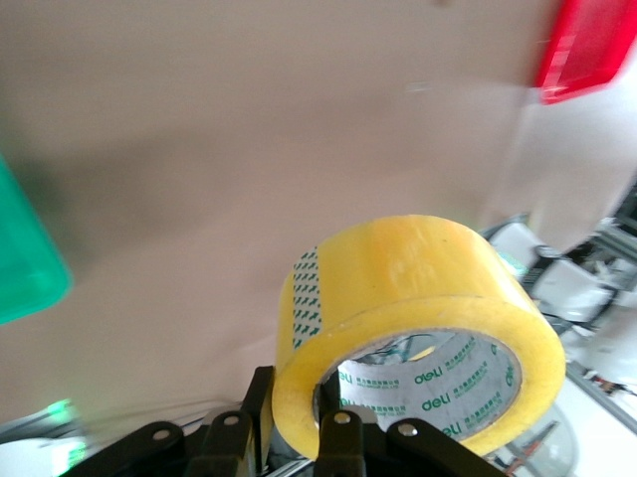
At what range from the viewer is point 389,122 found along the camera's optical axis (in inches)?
22.40

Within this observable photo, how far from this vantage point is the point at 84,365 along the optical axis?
20.46 inches

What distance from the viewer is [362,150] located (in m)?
0.573

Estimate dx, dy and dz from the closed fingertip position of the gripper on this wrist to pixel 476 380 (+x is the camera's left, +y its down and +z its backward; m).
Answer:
(-0.080, 0.000, -0.010)

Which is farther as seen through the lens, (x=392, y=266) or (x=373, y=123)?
(x=373, y=123)

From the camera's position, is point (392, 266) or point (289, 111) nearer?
point (392, 266)

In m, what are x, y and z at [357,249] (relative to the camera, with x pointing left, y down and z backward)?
(-0.013, 0.003, -0.140)

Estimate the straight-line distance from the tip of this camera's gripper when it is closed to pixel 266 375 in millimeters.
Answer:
19

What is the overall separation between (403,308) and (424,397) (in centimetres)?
9.1

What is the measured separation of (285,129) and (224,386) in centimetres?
49.2

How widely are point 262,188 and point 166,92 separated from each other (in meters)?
0.169

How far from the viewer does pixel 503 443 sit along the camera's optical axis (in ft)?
0.553

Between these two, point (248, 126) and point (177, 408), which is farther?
point (177, 408)

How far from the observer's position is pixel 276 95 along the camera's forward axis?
0.452 metres

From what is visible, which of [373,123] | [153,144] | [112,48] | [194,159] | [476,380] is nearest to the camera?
[476,380]

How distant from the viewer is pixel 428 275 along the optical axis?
0.123 metres

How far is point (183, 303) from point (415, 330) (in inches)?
19.34

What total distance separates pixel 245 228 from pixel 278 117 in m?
0.158

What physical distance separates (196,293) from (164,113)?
0.860 feet

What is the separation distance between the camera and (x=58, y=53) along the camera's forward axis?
0.325 meters

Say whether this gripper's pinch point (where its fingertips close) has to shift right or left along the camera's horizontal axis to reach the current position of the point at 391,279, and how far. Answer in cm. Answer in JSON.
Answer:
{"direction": "right", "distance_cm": 3.3}

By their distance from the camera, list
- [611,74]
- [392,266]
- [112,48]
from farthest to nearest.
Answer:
[611,74] > [112,48] > [392,266]

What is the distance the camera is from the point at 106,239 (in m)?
0.439

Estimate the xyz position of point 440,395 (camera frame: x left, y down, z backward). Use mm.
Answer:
(-57, 73, -183)

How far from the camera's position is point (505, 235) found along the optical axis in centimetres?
94.1

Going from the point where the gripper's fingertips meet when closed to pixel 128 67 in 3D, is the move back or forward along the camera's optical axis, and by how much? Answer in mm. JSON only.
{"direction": "forward", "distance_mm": 193}

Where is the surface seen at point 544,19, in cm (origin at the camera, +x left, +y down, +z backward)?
(-36.3, -36.4, -62.1)
